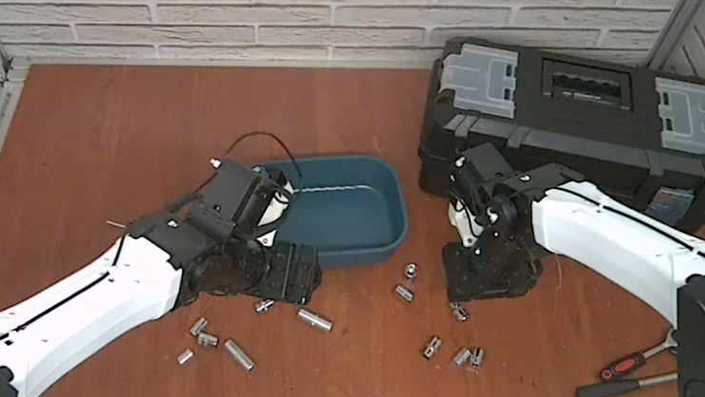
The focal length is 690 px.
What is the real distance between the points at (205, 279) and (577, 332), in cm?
56.8
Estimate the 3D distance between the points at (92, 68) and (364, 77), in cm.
48.9
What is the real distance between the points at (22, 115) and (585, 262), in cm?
91.7
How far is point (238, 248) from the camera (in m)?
0.713
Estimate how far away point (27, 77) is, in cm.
121.7
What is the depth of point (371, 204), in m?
1.043
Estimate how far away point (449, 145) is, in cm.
94.4
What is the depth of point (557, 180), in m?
0.676
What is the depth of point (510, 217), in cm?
67.8
